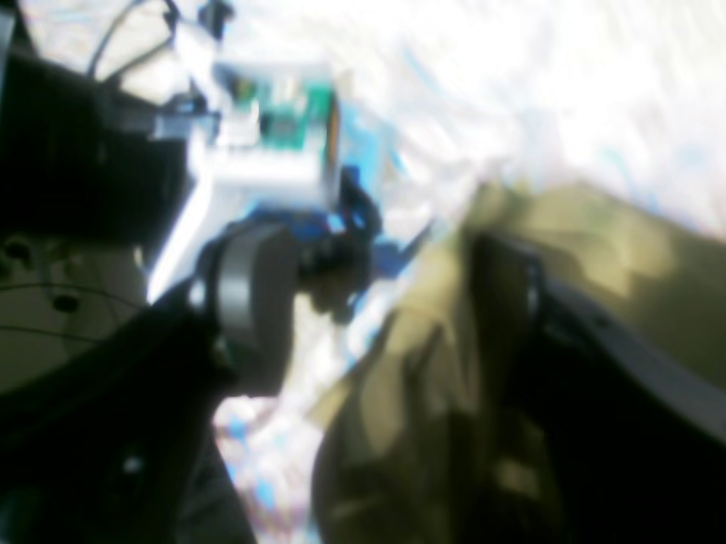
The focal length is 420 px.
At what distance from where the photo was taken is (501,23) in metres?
0.20

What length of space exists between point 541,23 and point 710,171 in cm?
10.2

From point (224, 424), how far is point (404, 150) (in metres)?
0.20

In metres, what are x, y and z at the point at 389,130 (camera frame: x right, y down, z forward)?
(0.015, -0.078, 0.228)

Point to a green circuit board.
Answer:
(276,125)

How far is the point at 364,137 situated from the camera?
23.4cm

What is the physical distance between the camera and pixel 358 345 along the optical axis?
0.23m

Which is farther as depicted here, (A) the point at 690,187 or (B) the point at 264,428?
(B) the point at 264,428

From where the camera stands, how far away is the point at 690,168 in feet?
0.56

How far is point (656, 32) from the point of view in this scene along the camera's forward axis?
17.6 cm

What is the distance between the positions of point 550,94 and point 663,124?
0.163 ft

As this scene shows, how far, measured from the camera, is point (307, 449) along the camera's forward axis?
24.0 cm

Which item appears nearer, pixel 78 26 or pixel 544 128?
pixel 544 128

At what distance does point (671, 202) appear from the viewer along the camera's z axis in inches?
6.78

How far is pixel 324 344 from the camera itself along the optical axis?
23.8 cm

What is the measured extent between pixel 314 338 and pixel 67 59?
1.106 ft

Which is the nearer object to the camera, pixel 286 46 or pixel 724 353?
pixel 724 353

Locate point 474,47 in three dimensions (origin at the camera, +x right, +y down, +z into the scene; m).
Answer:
(0.057, -0.115, 0.209)

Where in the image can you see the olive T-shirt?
[684, 304]
